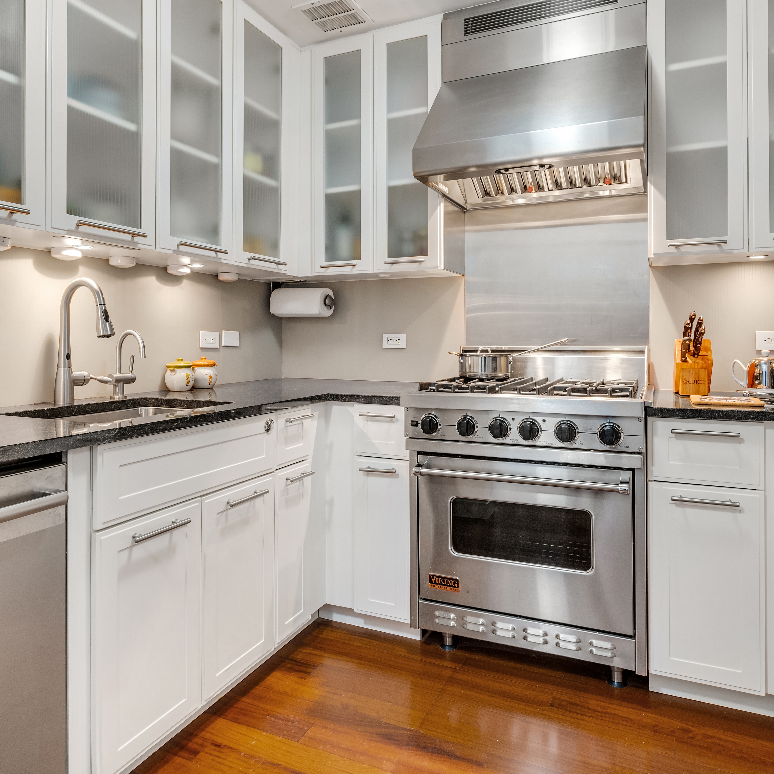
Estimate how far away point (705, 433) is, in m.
1.744
